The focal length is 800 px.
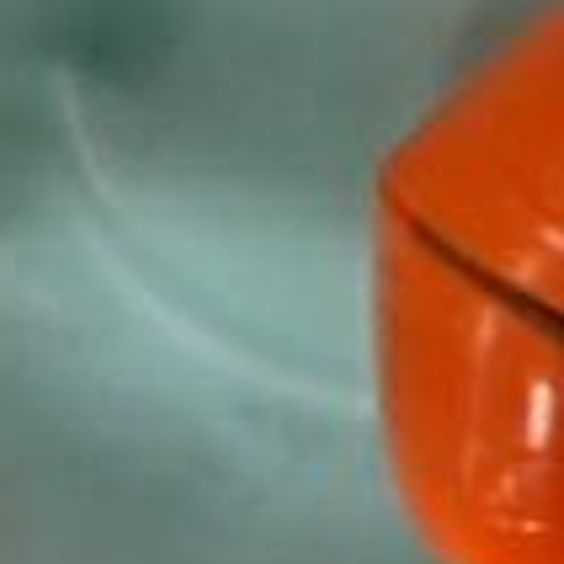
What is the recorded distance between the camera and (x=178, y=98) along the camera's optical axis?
8.8 cm

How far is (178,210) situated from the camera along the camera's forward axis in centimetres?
9.2

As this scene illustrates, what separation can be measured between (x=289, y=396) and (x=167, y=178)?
29mm

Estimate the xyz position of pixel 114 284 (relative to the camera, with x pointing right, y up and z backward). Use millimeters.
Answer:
(-19, 0, -95)

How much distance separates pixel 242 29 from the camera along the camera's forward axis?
0.084 metres

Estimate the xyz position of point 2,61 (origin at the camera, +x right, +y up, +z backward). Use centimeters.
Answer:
(-3.0, 2.3, -8.9)

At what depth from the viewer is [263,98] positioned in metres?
0.086

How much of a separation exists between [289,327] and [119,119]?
0.030 meters

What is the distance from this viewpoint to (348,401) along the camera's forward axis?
0.306 ft

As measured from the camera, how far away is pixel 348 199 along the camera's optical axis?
0.087 meters

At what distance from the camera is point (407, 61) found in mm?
81

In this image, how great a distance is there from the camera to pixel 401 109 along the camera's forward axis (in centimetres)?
8.3

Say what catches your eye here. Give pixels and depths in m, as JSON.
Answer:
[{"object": "teal bowl", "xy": [172, 284], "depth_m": 0.095}]

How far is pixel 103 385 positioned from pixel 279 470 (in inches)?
0.89

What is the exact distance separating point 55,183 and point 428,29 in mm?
44
